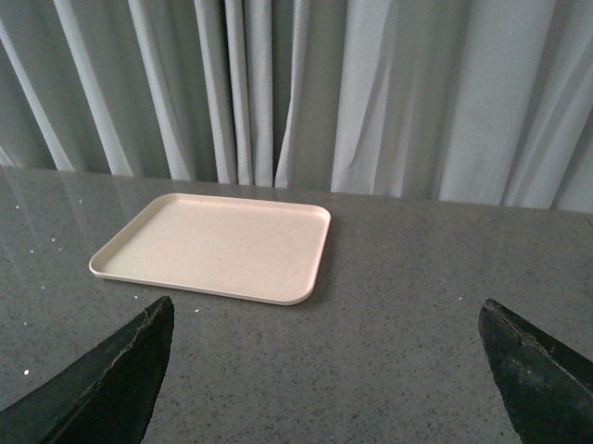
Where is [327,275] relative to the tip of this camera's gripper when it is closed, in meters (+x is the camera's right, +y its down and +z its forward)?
(0.032, 0.041, 0.382)

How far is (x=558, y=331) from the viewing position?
395 millimetres

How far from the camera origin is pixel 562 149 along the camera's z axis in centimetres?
53.8

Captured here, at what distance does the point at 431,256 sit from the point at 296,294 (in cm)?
20.2

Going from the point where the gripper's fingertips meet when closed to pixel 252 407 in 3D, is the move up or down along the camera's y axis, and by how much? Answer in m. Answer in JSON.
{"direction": "down", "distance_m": 0.140}

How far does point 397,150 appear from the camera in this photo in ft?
2.01

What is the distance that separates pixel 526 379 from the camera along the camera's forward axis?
8.1cm

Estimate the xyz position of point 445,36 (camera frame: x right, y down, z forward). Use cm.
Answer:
(20.9, -26.8, 51.5)

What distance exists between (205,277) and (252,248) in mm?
84

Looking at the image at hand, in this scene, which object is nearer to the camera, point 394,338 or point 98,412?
point 98,412

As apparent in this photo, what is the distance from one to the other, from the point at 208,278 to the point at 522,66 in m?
0.50

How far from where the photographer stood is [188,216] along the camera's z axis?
23.95 inches

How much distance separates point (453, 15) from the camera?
500mm

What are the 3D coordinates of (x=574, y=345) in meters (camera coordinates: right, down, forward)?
(0.289, 0.124, 0.379)

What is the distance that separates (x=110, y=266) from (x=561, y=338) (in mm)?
549

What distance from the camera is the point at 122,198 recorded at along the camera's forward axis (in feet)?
2.22

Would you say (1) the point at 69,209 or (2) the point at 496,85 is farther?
(1) the point at 69,209

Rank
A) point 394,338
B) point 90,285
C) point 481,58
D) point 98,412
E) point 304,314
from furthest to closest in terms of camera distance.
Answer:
point 481,58, point 90,285, point 304,314, point 394,338, point 98,412

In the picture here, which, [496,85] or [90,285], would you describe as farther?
[496,85]

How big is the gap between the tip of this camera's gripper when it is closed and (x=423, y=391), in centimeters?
29.3

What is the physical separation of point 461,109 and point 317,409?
0.47 metres

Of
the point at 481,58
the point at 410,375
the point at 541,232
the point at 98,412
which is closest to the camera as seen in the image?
the point at 98,412

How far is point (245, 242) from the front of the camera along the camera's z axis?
1.781 ft

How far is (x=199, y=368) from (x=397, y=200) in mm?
443

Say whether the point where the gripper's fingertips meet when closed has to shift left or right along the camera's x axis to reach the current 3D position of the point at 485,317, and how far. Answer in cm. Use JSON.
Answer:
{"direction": "right", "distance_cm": 4.2}

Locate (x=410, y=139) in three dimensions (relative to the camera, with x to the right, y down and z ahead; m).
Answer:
(0.184, -0.141, 0.594)

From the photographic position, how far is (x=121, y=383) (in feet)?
0.24
